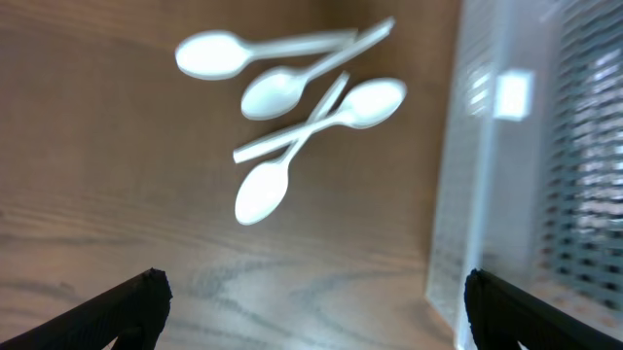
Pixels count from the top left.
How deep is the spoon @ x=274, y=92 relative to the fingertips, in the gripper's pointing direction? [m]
0.225 metres
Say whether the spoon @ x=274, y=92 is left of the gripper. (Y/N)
Y
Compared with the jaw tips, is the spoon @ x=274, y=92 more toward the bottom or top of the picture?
top
